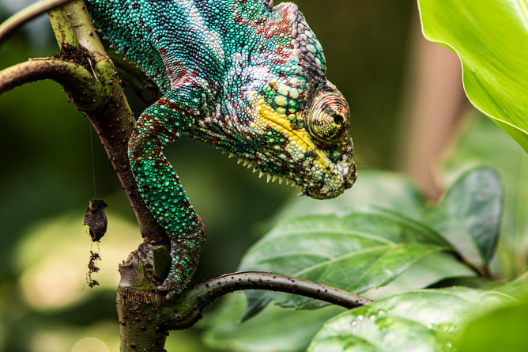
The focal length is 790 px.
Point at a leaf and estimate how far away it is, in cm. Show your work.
Pixel: (340, 251)
Opposite edges: (240, 269), (438, 234)
Size in the image = sqrt((438 - 240)^2 + (269 - 234)^2) = 201 px
Real size ≈ 6.5 cm
Depth = focal length * real size / size in the image = 790 * 6.5 / 201 = 25.5 cm
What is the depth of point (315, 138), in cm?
25.2
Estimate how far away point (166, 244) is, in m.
0.23
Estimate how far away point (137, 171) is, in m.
0.23
